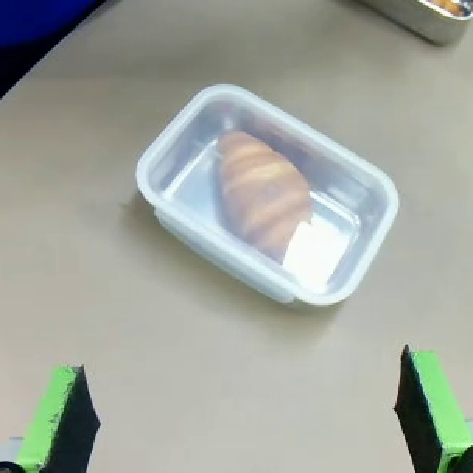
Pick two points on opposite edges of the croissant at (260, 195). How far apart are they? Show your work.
True size: about 8.4 cm
Edge pixels: (220, 168), (302, 223)
Size in the image = sqrt((302 - 220)^2 + (223 - 168)^2) = 99 px
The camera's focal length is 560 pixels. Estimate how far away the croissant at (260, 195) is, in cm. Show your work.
Distance = focal length * true size / size in the image = 560 * 8.4 / 99 = 47.5 cm
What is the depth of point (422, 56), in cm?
60.3
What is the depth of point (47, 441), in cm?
10.9
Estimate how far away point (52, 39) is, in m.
0.58
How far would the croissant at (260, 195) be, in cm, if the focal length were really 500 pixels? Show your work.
Distance = focal length * true size / size in the image = 500 * 8.4 / 99 = 42.4 cm
